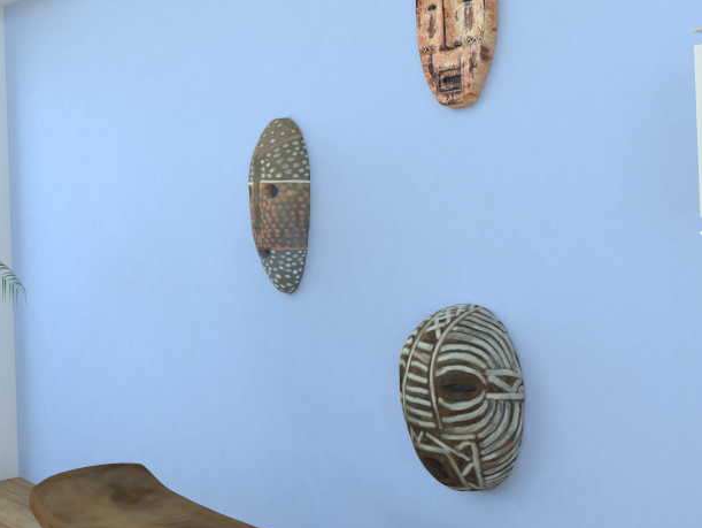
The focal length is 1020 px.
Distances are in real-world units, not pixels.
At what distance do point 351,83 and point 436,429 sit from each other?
1.02 meters

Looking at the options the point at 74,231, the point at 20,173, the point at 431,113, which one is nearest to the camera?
the point at 431,113

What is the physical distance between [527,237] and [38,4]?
3.02 metres

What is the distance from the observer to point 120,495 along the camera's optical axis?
2.82 meters

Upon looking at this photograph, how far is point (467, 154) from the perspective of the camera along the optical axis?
253 centimetres

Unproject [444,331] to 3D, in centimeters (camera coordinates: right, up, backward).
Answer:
(22, -16, -245)

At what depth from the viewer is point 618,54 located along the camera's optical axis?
2.14 metres

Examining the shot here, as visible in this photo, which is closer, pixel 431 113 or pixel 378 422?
pixel 431 113

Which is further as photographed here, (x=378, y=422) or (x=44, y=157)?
(x=44, y=157)

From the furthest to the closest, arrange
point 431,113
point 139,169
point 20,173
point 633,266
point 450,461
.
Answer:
point 20,173
point 139,169
point 431,113
point 450,461
point 633,266

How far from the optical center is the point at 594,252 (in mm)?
2230

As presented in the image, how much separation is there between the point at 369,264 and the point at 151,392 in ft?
4.60

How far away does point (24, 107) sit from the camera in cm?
473

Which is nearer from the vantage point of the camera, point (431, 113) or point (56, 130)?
point (431, 113)

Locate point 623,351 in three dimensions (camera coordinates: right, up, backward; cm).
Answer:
(59, -19, -219)

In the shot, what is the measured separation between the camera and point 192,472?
12.1 feet

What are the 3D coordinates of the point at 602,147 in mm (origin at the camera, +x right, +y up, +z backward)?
(552, 254, -2192)

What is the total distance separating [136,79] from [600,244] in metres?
2.24

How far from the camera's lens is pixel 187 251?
3.64 m

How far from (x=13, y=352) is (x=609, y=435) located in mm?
3460

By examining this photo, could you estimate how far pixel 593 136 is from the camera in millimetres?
2211

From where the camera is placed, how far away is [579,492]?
7.59 ft

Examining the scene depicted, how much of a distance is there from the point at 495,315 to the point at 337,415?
0.73 m
